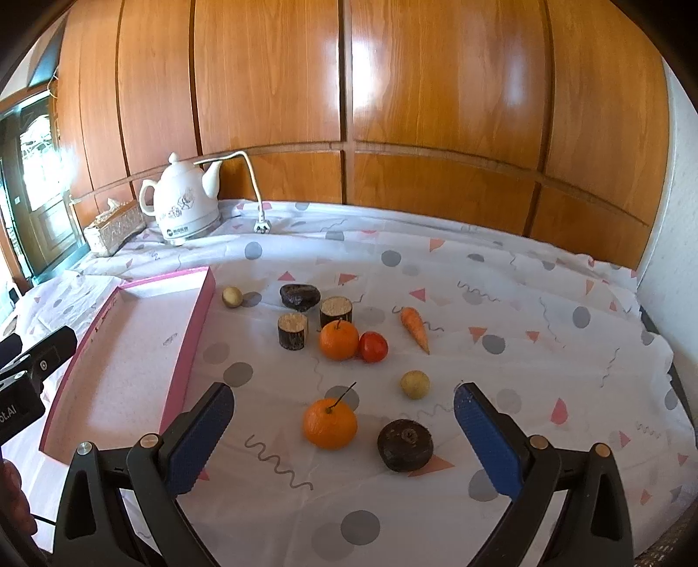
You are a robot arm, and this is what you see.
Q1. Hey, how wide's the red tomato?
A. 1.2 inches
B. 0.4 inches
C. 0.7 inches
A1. A

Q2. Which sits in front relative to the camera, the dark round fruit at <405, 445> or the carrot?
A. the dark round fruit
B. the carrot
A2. A

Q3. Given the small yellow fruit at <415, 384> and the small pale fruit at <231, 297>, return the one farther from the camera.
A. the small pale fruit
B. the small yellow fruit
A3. A

